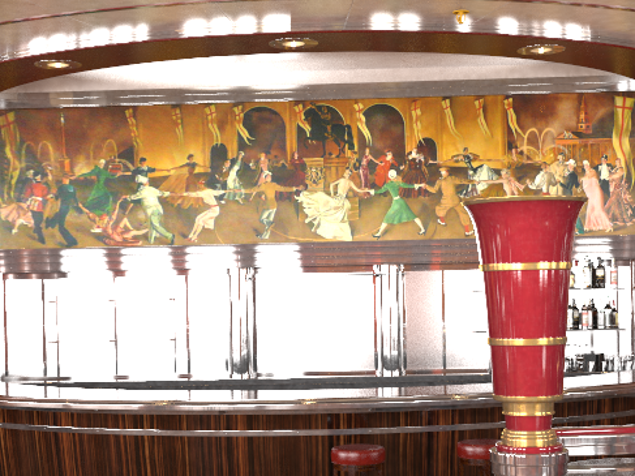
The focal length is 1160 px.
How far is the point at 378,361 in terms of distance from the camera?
10828mm

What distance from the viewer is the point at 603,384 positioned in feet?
27.3

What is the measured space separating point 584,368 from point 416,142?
259 cm

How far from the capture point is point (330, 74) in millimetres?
10825

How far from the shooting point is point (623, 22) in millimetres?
8262

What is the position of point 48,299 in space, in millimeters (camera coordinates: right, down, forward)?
(-2587, 591, 11101)

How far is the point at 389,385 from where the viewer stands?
10.5 m

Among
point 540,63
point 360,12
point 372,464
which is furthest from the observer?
point 540,63

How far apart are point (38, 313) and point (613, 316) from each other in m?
5.45

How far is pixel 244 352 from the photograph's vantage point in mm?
10816

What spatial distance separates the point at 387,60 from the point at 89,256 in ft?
10.9

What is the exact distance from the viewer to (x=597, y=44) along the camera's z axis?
867 centimetres

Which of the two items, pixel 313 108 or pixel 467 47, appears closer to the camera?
pixel 467 47

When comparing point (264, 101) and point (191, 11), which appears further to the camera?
point (264, 101)

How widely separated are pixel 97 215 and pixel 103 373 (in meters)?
1.52

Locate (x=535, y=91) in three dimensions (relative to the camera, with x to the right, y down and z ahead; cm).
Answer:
(200, -134, 1074)

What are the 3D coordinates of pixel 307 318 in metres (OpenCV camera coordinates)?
(-0.10, 0.77, 11.00)

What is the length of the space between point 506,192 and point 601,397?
286cm

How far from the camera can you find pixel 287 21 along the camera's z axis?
7.98 meters

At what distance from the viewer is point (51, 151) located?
1095 centimetres

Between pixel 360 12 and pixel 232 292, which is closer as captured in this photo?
pixel 360 12

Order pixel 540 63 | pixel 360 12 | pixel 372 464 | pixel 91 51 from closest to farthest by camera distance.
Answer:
pixel 372 464
pixel 360 12
pixel 91 51
pixel 540 63

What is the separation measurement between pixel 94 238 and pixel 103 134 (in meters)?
0.97
